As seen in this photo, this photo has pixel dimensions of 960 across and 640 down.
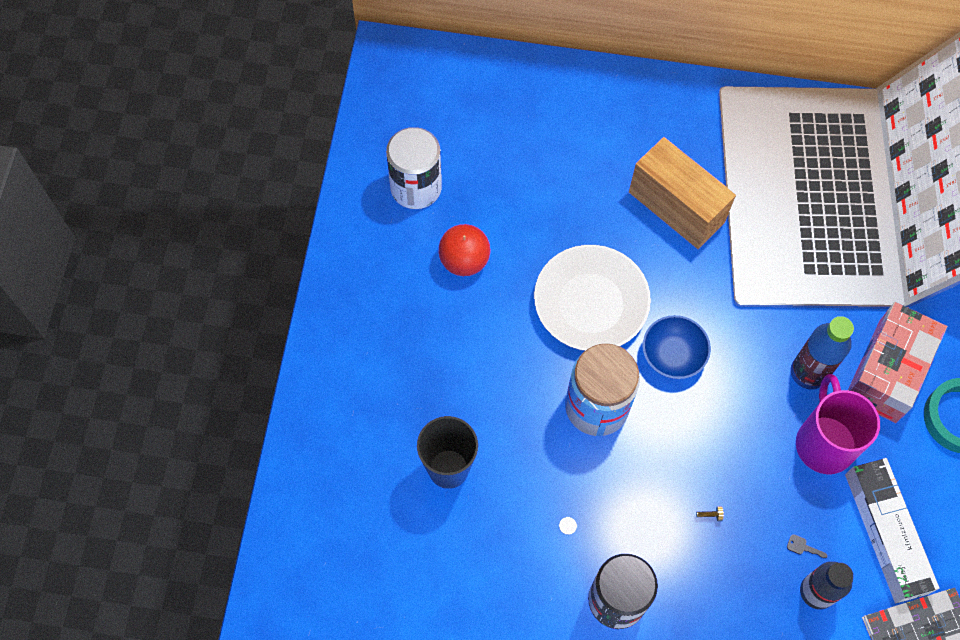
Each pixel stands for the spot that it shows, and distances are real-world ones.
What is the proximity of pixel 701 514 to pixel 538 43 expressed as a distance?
773 millimetres

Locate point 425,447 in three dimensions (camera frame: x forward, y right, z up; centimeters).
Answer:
(160.0, -7.0, -16.3)

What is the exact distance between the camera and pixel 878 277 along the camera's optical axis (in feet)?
5.76

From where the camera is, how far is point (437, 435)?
1610 millimetres

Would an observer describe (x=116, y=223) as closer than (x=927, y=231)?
No

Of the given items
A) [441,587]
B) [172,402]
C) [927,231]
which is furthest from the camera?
[172,402]

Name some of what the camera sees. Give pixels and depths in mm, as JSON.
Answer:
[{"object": "bottle", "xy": [827, 585], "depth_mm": 1513}, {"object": "plate", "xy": [592, 297], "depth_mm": 1749}]

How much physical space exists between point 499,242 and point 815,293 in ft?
1.47

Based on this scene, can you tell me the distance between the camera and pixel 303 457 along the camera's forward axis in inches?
65.36

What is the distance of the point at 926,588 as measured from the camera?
1.56 m

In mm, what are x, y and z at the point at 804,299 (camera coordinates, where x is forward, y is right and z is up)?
(1742, 451, 28)

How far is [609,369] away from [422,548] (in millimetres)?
334

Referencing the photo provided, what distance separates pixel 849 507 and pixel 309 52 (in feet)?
5.20

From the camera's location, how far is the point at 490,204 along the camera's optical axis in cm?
180.8

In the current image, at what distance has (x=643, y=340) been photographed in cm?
169.8

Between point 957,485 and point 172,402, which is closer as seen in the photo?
point 957,485

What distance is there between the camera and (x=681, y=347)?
172.1 centimetres

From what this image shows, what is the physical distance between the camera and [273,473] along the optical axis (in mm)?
1651
